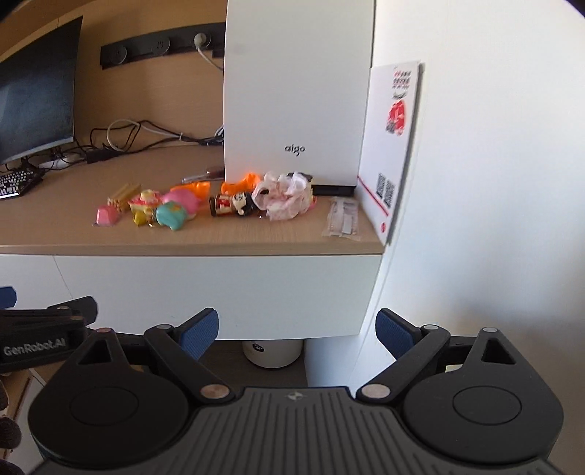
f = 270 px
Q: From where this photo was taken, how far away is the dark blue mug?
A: can't see any dark blue mug
Q: The white round bin located at x=272, y=351 vs the point at x=140, y=131: how much deeper into the scene is the first?
A: 9.1 inches
Q: Checking: how far is the point at x=243, y=82 from my camera right now?
A: 13.0 inches
